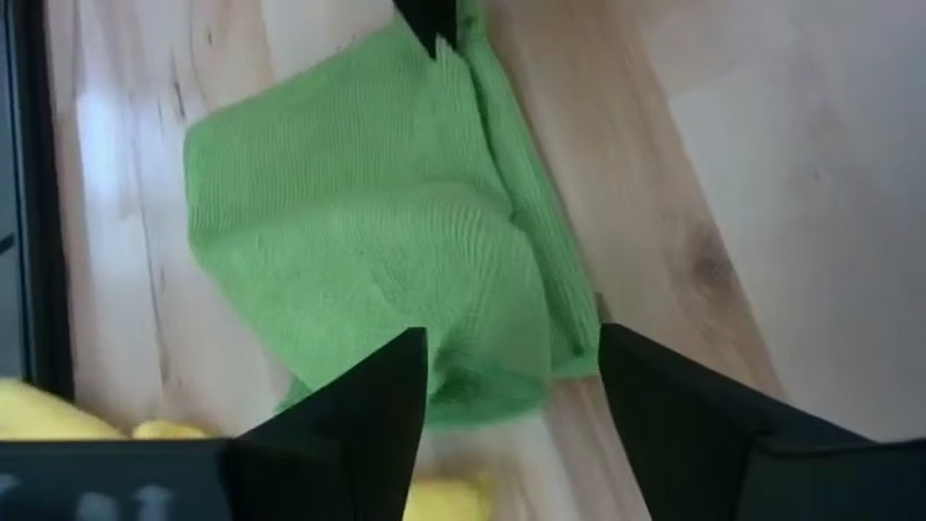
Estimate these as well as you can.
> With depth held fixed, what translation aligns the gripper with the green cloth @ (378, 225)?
Approximately 4.5 cm left and 0.8 cm up.
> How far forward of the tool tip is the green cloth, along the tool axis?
8.0 cm forward.
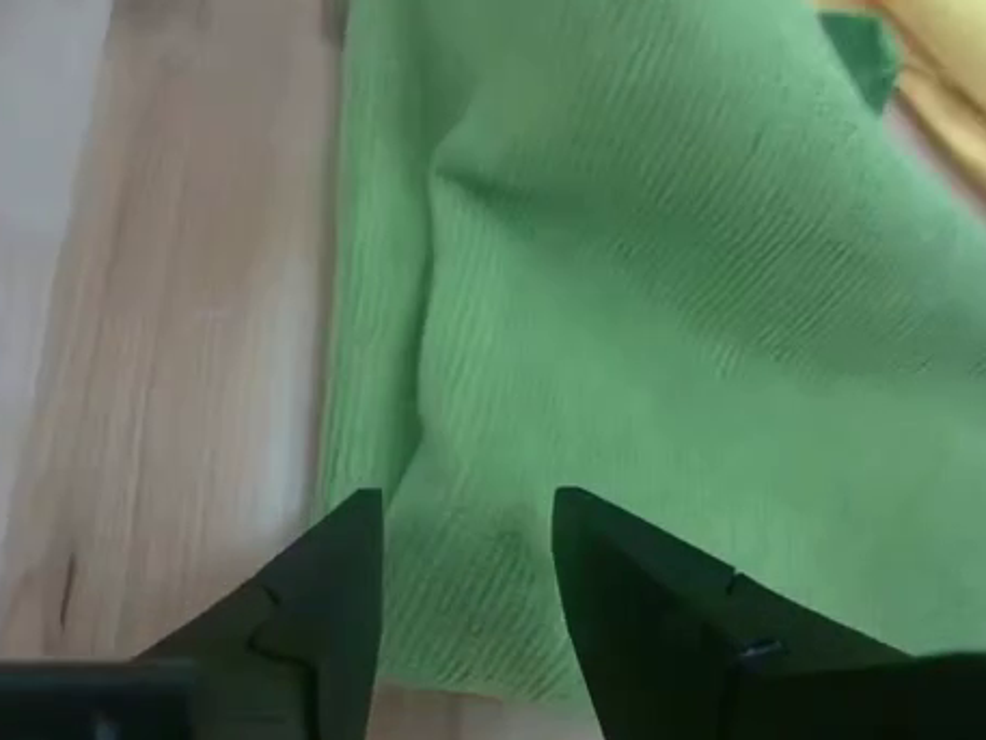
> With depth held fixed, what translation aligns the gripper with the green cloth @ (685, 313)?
Approximately 4.8 cm right and 2.0 cm up.
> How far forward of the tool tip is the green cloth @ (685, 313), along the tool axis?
4.5 cm forward.
